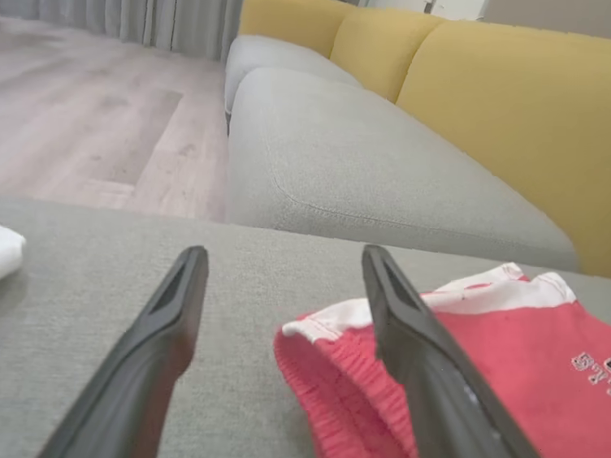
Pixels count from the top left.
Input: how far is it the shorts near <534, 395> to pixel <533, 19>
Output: 157.8 cm
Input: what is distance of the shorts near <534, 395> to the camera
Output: Estimated at 23.4 cm.
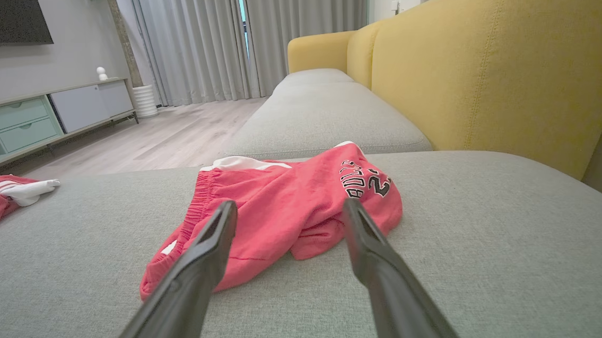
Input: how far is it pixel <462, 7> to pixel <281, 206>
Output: 64.4 cm
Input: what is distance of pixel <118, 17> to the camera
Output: Estimated at 279.4 cm.
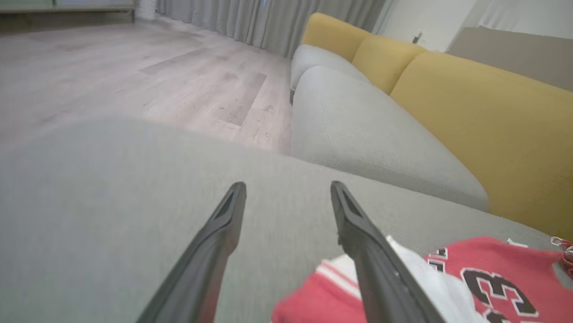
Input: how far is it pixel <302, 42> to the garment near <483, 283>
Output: 277.7 cm
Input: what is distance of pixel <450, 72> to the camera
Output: Estimated at 102.7 cm.
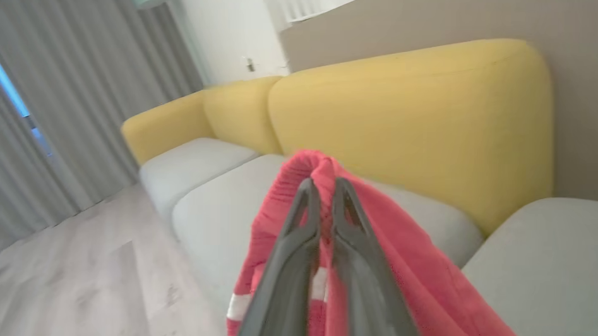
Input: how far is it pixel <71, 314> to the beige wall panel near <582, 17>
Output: 220.1 cm
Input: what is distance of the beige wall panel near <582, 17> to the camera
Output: Estimated at 62.5 cm.
